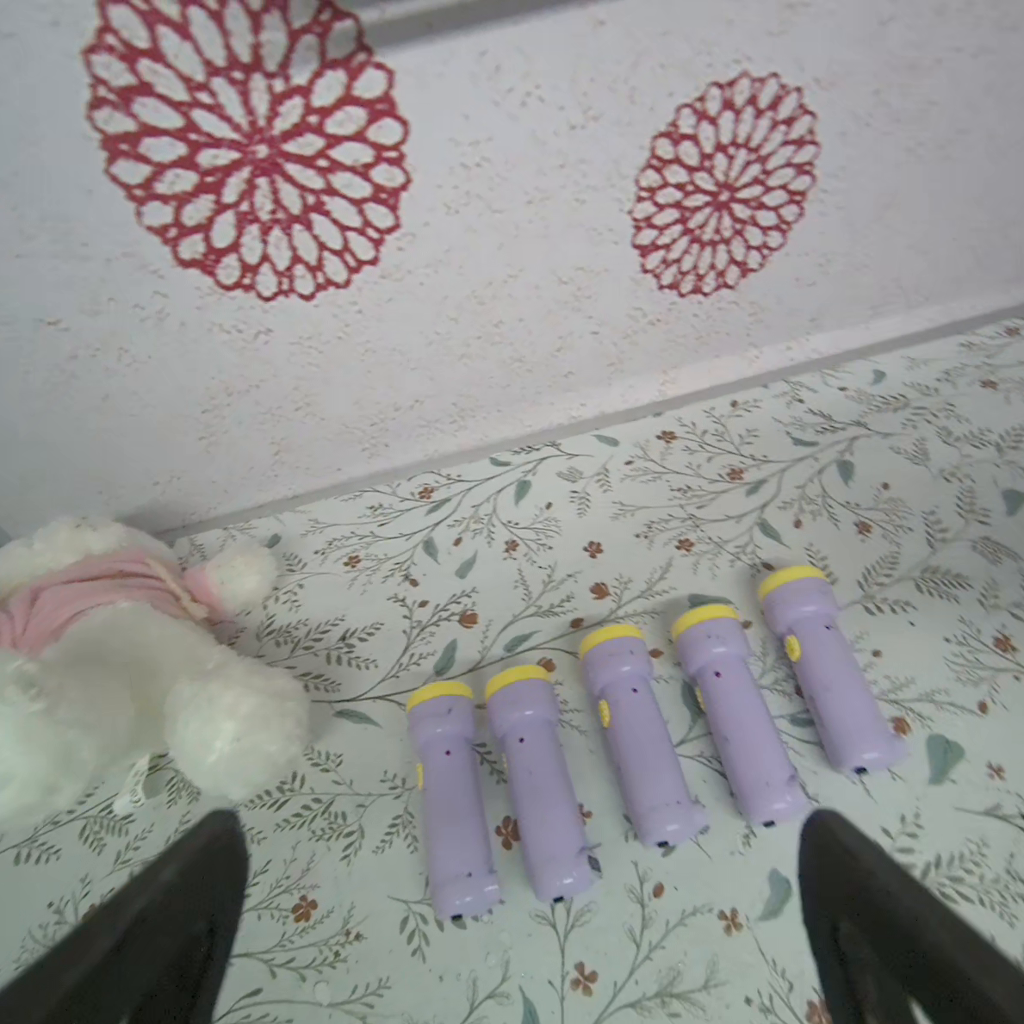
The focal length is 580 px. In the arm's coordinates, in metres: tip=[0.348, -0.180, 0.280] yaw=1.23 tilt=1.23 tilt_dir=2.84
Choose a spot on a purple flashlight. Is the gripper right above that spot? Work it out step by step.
Purple flashlight: pixel (665, 816)
Going straight down, the gripper lands at: (599, 1012)
Offset right in the image ≈ 0.043 m
Offset up in the image ≈ 0.075 m
Image right, in the arm's axes = (cos(yaw), sin(yaw)) = (cos(1.23), sin(1.23)) = (0.334, 0.942)
Image up, in the arm's axes = (-sin(yaw), cos(yaw)) = (-0.942, 0.334)
Move = offset right * image right + offset up * image up = 0.043 * (0.334, 0.942) + 0.075 * (-0.942, 0.334) = (-0.056, 0.066) m
New position = tip + move = (0.348, -0.180) + (-0.056, 0.066) = (0.292, -0.114) m
Distance to move = sqrt((-0.056)^2 + 0.066^2) = 0.087 m
Lined up (within 0.02 m)? 0.087 >= 0.02, so no
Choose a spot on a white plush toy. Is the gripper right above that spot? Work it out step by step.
White plush toy: pixel (114, 698)
Going straight down, the gripper lands at: (599, 1012)
Offset right in the image ≈ -0.247 m
Offset up in the image ≈ 0.120 m
Image right, in the arm's axes = (cos(yaw), sin(yaw)) = (cos(1.23), sin(1.23)) = (0.334, 0.942)
Image up, in the arm's axes = (-sin(yaw), cos(yaw)) = (-0.942, 0.334)
Move = offset right * image right + offset up * image up = -0.247 * (0.334, 0.942) + 0.120 * (-0.942, 0.334) = (-0.196, -0.193) m
New position = tip + move = (0.348, -0.180) + (-0.196, -0.193) = (0.152, -0.373) m
Distance to move = sqrt((-0.196)^2 + (-0.193)^2) = 0.275 m
Lined up (within 0.02 m)? 0.275 >= 0.02, so no
